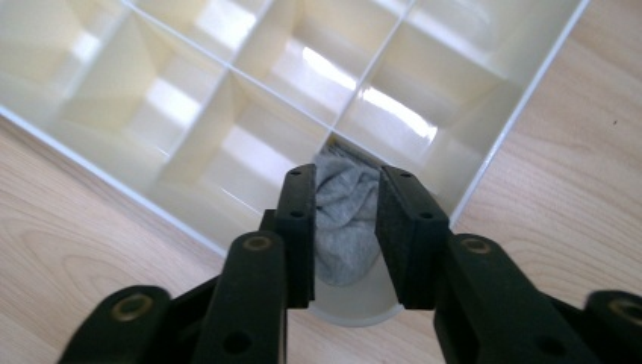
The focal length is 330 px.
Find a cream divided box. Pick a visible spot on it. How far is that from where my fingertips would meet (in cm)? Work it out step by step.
Where the fingertips would meet: pixel (346, 201), depth ≈ 11.2 cm
Cream divided box: pixel (190, 94), depth ≈ 20.3 cm
Ahead = object depth − fingertip depth = 20.3 − 11.2 = 9.1 cm
Right of the fingertips ≈ -8.9 cm
Down from the fingertips ≈ -6.0 cm
Distance = √(ahead² + right² + down²) = √(9.1² + (-8.9)² + (-6.0)²) = 14.1 cm
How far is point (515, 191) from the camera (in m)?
0.20
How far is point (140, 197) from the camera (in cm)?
12.2
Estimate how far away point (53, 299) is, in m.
0.20
